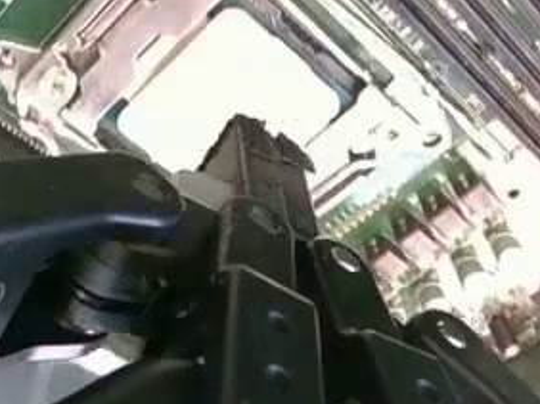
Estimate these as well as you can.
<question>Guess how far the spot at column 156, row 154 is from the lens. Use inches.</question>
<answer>approximately 7.4 inches</answer>
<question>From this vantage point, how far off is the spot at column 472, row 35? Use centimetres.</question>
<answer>approximately 18.2 centimetres</answer>
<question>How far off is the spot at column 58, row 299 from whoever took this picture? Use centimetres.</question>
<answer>approximately 10.4 centimetres</answer>
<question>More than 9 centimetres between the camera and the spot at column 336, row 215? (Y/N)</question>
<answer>Y</answer>
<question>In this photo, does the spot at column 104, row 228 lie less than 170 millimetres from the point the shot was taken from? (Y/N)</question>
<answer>Y</answer>
